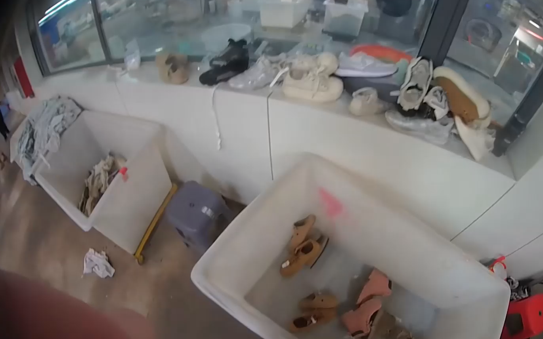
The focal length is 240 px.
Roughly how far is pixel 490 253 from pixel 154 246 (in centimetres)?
267.5

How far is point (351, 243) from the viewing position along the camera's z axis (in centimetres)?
120.7

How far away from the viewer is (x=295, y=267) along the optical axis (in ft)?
4.500

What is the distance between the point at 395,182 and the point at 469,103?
46.6 cm

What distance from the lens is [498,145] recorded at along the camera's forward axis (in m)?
0.728

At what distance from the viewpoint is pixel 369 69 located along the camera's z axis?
2.881ft

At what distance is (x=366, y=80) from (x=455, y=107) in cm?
38.8

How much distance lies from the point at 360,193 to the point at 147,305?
1.734 m

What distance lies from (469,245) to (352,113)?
1.252 meters

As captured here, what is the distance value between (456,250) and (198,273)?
3.672 ft

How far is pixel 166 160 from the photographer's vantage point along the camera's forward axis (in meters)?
1.831

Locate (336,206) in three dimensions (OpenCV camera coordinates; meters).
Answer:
(0.331, 0.189, 1.210)

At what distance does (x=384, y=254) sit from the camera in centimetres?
107.1

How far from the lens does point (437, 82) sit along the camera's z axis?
753 millimetres

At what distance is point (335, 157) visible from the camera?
3.519 feet

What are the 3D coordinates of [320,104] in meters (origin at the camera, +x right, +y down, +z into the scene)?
(0.192, -0.272, 0.965)

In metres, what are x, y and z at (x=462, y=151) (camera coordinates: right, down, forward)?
(0.766, -0.101, 0.769)

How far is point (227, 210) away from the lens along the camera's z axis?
1651mm
